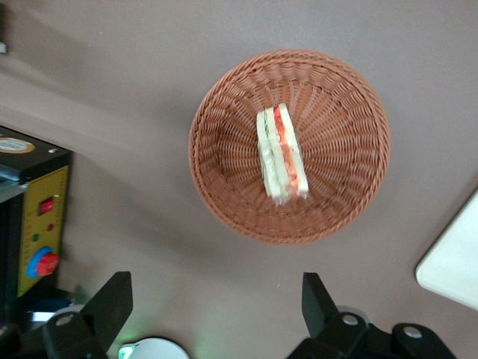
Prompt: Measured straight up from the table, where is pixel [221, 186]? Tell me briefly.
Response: It's 0.026 m up.

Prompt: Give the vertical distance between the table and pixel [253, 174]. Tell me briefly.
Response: Its height is 0.018 m.

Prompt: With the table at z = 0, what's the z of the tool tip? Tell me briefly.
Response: The drop is 0.341 m.

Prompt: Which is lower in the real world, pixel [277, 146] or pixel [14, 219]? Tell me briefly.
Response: It's pixel [277, 146].

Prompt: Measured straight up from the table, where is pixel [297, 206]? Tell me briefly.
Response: Its height is 0.015 m.

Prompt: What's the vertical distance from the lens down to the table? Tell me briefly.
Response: The camera is at 0.474 m.

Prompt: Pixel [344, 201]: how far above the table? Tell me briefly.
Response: It's 0.034 m up.

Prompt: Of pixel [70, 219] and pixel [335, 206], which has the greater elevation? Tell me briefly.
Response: Pixel [335, 206] is higher.

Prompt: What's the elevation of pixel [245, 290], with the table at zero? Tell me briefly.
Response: Its height is 0.000 m.

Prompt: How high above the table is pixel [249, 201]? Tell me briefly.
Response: It's 0.016 m up.

